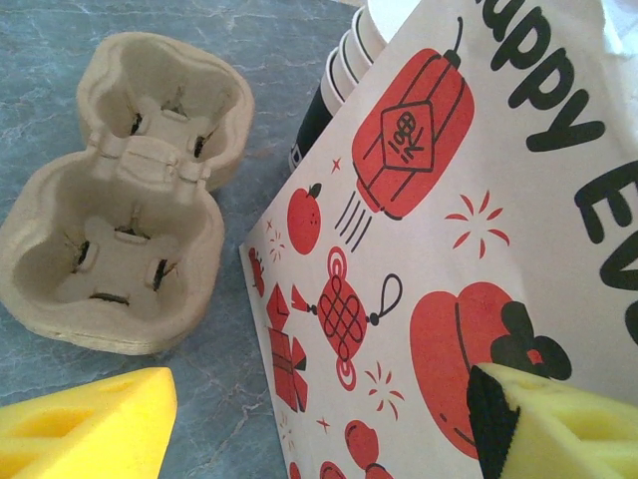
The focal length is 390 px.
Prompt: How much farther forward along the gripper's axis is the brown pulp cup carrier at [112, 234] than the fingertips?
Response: Approx. 15.3 centimetres.

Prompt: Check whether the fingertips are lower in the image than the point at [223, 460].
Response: No.

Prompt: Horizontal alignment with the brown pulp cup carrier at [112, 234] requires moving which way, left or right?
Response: Left.

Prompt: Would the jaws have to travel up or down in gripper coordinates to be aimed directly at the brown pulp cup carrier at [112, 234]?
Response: Down.

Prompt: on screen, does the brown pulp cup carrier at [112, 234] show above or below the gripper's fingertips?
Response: Above.

